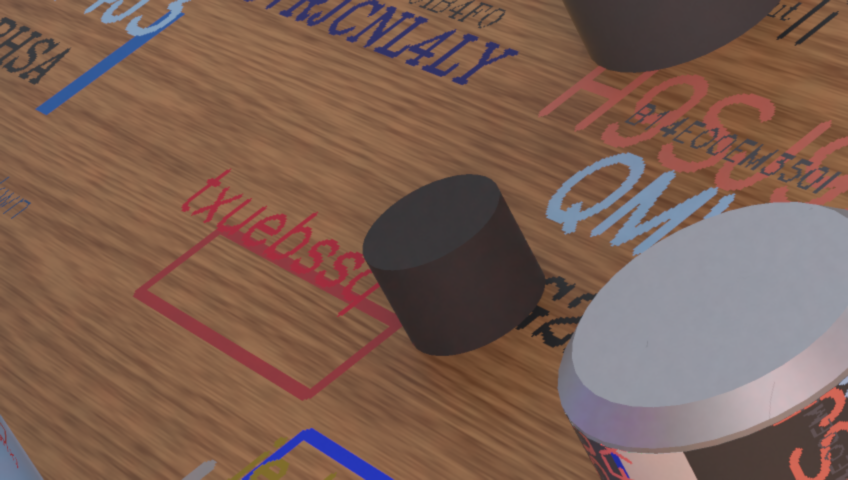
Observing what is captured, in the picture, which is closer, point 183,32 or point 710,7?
point 710,7

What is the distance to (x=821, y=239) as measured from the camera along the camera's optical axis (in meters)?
0.425

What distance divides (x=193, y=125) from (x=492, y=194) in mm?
189

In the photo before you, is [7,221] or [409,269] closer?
[409,269]

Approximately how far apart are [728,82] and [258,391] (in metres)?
0.142

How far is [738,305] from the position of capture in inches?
16.56

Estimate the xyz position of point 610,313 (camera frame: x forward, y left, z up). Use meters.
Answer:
(0.434, -0.027, -0.011)

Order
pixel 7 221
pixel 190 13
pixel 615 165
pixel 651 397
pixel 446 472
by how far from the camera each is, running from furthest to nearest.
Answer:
pixel 190 13 → pixel 7 221 → pixel 615 165 → pixel 446 472 → pixel 651 397

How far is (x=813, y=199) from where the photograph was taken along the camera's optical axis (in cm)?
69.2

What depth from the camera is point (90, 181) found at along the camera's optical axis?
0.872 meters

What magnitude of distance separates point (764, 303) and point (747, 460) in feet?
0.081

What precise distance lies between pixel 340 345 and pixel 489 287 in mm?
53

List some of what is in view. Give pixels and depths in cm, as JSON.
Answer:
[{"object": "cylinder", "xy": [454, 265], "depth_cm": 69.3}]

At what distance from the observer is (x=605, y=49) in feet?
2.560

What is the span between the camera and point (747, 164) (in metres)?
0.717

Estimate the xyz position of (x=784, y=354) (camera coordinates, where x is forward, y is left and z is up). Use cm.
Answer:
(40.6, -4.9, -1.6)

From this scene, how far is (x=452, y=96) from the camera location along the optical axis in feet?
2.670

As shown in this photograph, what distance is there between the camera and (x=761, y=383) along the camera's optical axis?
1.325 ft
